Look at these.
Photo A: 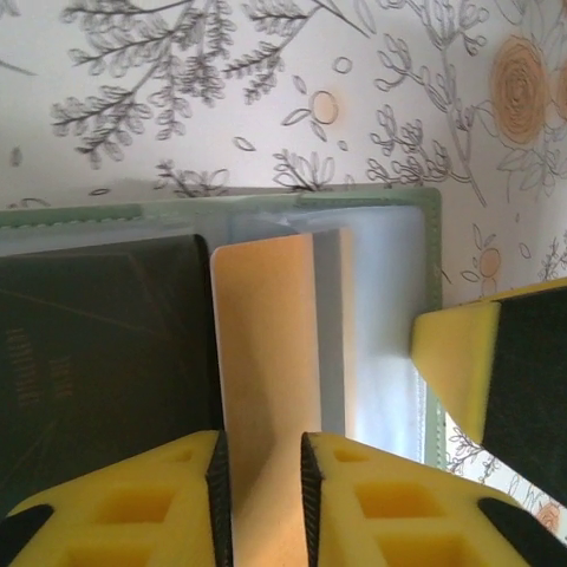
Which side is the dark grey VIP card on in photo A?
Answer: left
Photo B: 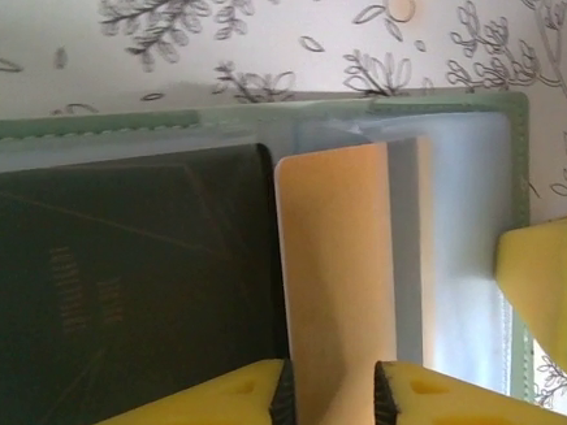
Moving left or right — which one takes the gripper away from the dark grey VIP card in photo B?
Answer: right
